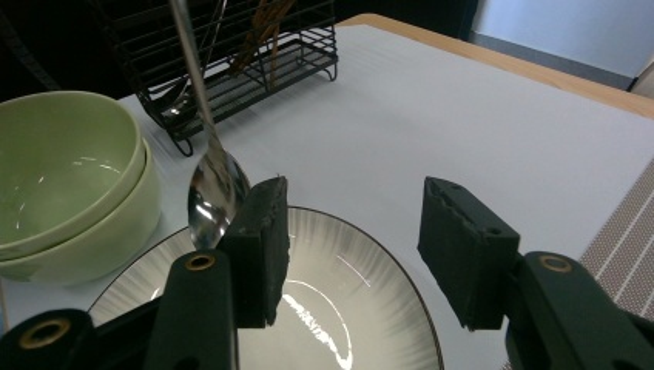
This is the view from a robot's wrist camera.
* **the spoon bowl at pixel (216, 191) depth estimate:** 13.5 cm
* **depth reading for the rack at pixel (233, 53):** 36.4 cm
* **distance from camera to the plate at pixel (363, 309):** 18.8 cm
